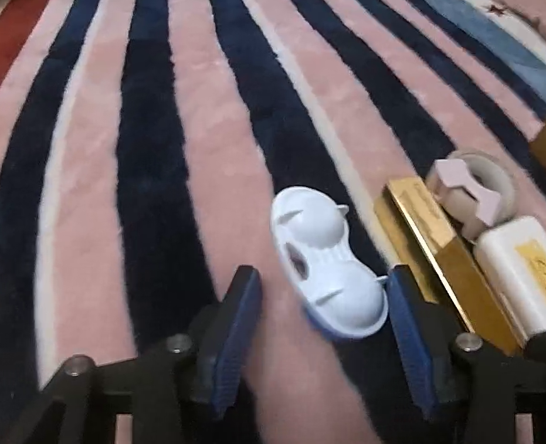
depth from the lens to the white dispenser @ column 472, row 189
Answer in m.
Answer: 0.140 m.
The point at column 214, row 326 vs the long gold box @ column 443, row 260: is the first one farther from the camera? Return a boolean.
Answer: False
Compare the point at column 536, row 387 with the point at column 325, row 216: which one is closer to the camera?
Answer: The point at column 536, row 387.
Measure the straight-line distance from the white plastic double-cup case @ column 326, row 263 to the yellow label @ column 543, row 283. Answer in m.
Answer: 0.085 m.
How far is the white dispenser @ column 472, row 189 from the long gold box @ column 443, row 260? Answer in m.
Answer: 0.043 m.
